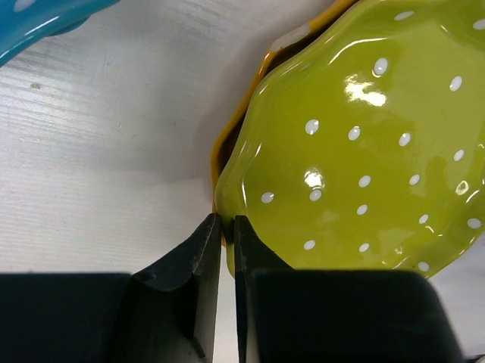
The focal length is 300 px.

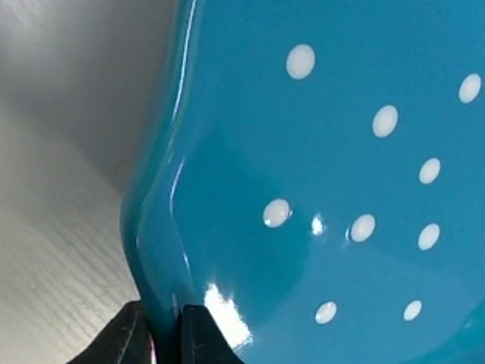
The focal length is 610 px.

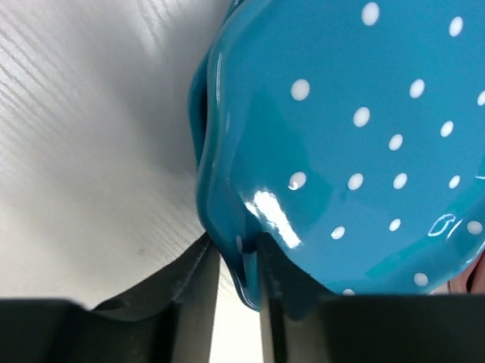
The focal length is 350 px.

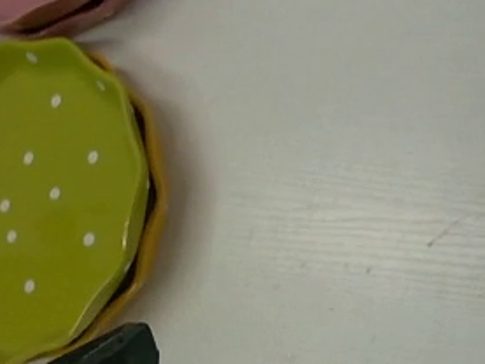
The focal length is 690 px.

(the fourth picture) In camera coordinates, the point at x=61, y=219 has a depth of 41 cm.
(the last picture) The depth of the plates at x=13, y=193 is 43 cm.
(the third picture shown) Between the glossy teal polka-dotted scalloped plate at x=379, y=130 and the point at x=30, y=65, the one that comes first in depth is the point at x=30, y=65.
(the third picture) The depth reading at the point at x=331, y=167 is 16 cm.
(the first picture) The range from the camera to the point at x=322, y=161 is 15 cm.
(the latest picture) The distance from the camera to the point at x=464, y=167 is 34 cm.
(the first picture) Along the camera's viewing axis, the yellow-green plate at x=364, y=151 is 16 cm out.
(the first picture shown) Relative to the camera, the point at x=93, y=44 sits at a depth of 12 cm.
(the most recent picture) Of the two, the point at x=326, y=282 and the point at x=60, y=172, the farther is the point at x=60, y=172.
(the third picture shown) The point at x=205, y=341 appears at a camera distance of 12 cm.
